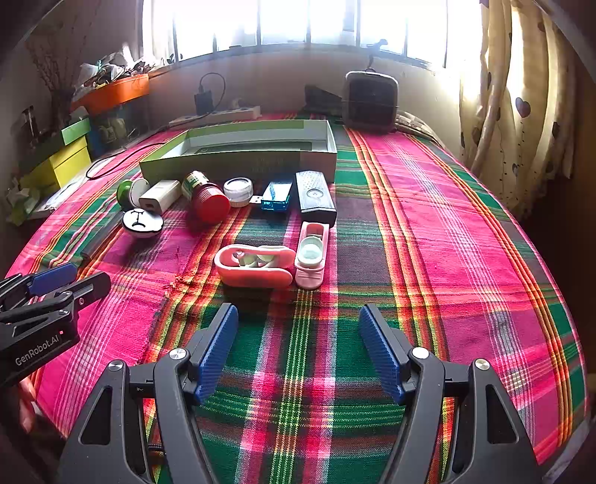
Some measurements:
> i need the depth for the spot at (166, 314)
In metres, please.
0.123
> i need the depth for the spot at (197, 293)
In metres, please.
0.136
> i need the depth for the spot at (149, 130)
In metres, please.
0.591
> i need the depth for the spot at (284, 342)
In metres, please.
0.114
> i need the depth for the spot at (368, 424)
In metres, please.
0.080
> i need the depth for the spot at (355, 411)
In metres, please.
0.085
